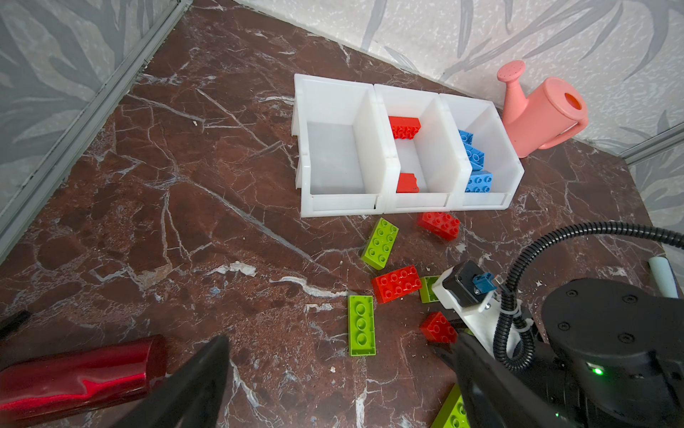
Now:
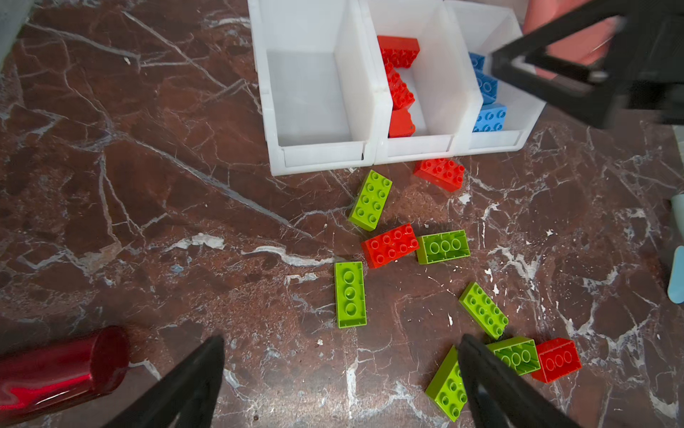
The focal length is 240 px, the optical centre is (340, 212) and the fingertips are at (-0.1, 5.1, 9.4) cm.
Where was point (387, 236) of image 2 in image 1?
[394, 275]
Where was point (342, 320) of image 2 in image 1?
[353, 349]
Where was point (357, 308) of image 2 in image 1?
[367, 339]
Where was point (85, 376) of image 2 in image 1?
[141, 374]
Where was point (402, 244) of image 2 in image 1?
[407, 283]
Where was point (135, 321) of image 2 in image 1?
[175, 334]
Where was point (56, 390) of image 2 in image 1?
[116, 384]
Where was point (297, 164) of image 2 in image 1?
[322, 209]
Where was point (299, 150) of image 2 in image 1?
[324, 198]
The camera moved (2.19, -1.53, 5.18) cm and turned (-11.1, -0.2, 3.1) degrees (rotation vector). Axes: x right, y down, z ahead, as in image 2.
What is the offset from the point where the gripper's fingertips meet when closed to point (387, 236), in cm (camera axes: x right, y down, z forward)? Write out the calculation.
Match in image 1: (394, 275)
Lens distortion: small, but non-square pixels can throw off triangulation
Depth by eye ~ 27.9 cm
Right of the camera ~ 5.5 cm
Down from the camera ~ 2.6 cm
Offset = (right, down, depth) - fingertips = (5.5, 2.6, 27.9) - (-0.1, 5.1, 9.4) = (5.6, -2.5, 18.5) cm
If I closed now, would that point be between the fingertips? no
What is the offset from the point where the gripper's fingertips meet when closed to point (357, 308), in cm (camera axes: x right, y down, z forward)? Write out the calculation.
Match in image 1: (367, 339)
Lens distortion: small, but non-square pixels can throw off triangulation
Depth by eye ~ 26.8 cm
Right of the camera ~ 1.9 cm
Down from the camera ~ 10.0 cm
Offset = (right, down, depth) - fingertips = (1.9, 10.0, 26.8) - (-0.1, 5.1, 9.4) = (2.0, 4.9, 17.4) cm
If I closed now, would that point be between the fingertips? no
